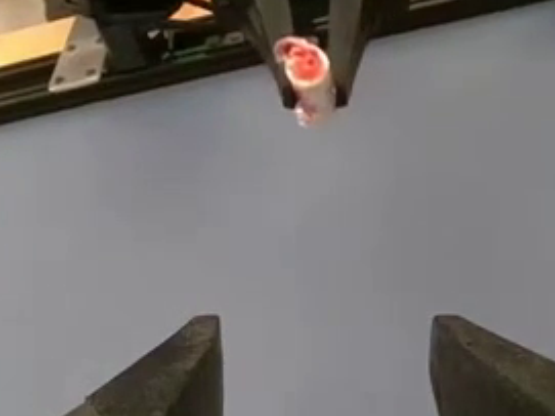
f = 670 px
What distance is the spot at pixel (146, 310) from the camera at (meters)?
0.416

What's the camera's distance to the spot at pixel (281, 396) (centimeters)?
35.0

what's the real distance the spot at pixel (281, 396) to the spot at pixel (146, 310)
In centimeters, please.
11.3

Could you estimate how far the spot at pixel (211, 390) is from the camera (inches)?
3.4

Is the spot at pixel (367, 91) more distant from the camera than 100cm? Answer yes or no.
No.

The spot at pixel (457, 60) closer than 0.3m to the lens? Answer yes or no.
No.

